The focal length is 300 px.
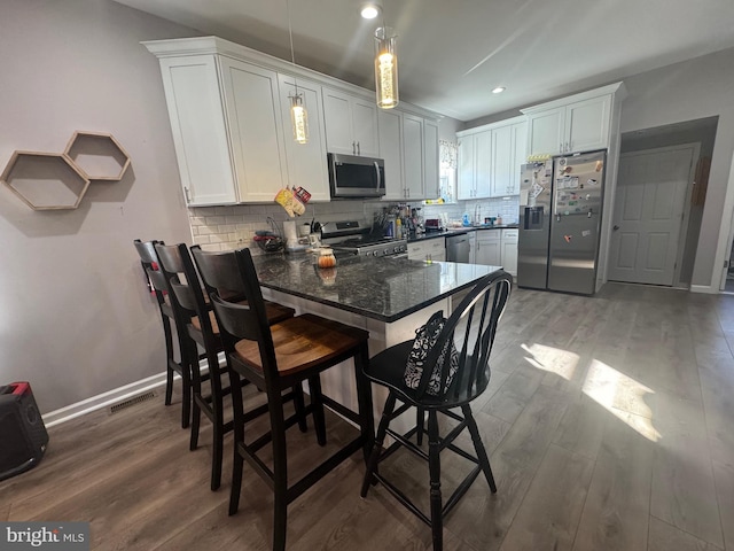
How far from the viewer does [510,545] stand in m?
1.12

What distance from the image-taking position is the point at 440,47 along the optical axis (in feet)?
9.11

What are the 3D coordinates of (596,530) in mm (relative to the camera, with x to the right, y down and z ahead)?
(898, 996, 1160)

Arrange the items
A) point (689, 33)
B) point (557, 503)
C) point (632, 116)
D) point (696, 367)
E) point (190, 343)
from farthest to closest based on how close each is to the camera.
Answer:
1. point (632, 116)
2. point (689, 33)
3. point (696, 367)
4. point (190, 343)
5. point (557, 503)

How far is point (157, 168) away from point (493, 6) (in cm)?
280

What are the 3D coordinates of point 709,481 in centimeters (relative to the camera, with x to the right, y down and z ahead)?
(154, 92, 133)

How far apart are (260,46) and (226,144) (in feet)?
3.61

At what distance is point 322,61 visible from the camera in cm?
299

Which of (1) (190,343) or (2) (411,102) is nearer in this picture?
(1) (190,343)

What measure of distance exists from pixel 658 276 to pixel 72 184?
6.62 m

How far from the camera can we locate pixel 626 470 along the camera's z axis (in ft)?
4.65

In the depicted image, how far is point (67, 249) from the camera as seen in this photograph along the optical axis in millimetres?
1940

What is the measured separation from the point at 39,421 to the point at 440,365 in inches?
90.5

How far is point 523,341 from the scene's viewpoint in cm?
277

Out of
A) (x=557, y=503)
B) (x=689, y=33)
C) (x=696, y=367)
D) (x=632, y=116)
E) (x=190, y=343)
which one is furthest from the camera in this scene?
(x=632, y=116)

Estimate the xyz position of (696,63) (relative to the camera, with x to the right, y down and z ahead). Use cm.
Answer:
(373, -240, 337)

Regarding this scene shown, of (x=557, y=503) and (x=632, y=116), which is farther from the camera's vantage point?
(x=632, y=116)

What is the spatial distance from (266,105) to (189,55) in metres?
0.57

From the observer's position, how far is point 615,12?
2391 mm

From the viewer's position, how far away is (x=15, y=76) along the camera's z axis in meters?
1.71

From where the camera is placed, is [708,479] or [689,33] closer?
[708,479]

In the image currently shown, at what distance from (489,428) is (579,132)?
3.93 meters

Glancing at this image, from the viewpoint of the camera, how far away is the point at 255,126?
241 cm
